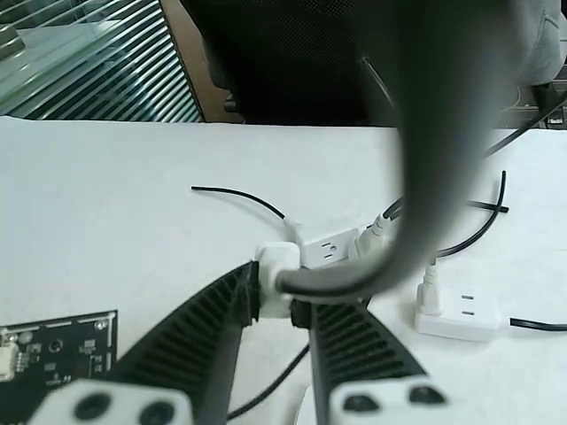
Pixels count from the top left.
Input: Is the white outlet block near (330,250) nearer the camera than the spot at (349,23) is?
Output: yes
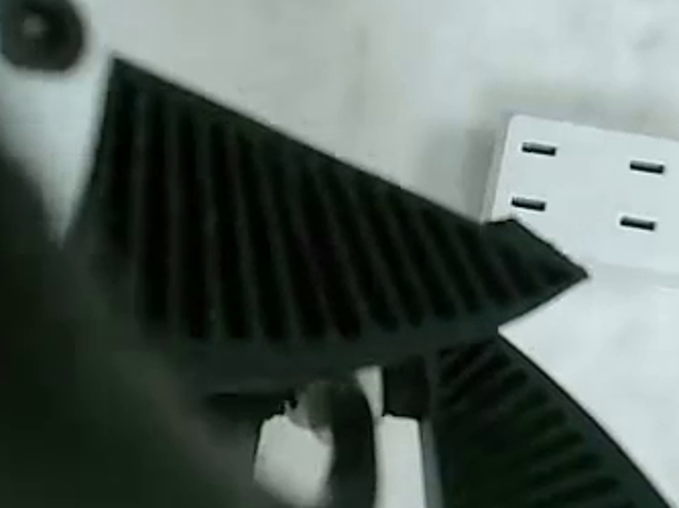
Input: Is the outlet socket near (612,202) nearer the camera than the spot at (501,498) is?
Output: no
